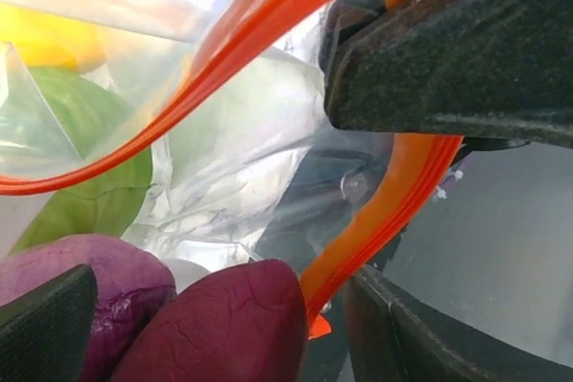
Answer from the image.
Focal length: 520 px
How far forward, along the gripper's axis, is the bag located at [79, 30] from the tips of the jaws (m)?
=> 0.186
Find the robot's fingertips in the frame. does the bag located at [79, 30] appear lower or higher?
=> higher
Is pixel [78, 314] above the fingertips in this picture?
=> no
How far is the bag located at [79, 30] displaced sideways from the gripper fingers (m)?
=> 0.085 to the left
